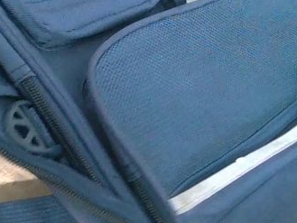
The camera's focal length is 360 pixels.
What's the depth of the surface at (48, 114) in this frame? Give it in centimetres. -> 18.0 centimetres
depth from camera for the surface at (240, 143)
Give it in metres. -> 0.241 metres
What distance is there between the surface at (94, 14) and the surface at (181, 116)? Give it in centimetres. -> 8.4 centimetres
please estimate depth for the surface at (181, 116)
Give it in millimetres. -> 222 millimetres
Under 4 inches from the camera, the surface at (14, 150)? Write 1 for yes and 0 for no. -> 0
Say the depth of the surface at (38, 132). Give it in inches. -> 6.9 inches
